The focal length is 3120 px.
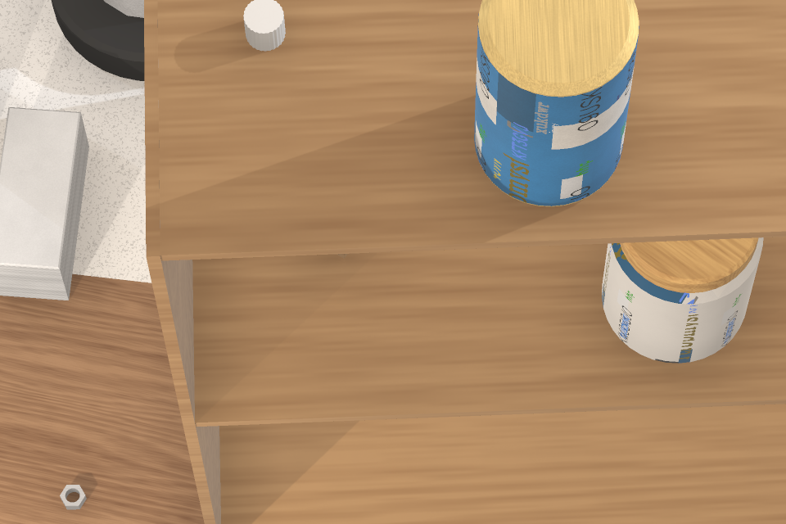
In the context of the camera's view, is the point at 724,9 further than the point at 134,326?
No

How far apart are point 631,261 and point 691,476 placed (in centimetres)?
32.5

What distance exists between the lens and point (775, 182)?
1.382 m

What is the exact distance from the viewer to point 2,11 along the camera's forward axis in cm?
192.1

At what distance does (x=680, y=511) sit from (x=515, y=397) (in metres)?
0.244

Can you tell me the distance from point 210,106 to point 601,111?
0.197m

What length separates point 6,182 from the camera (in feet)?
5.976

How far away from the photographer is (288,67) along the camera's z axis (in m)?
1.405

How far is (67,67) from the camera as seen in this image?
1.906 m

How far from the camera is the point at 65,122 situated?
1.836 m

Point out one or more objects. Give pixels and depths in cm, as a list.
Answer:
- can [553, 95]: 126.9 cm
- cap [264, 24]: 139.4 cm

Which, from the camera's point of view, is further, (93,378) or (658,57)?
(93,378)

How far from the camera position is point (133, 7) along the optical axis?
1868 mm

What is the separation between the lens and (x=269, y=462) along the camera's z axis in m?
1.802

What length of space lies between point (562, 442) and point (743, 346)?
0.238 meters

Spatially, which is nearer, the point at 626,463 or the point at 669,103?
the point at 669,103

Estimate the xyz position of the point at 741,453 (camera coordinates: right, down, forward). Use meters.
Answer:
(0.201, 0.111, 1.801)

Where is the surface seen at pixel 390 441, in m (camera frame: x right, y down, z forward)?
(-0.002, 0.104, 1.806)
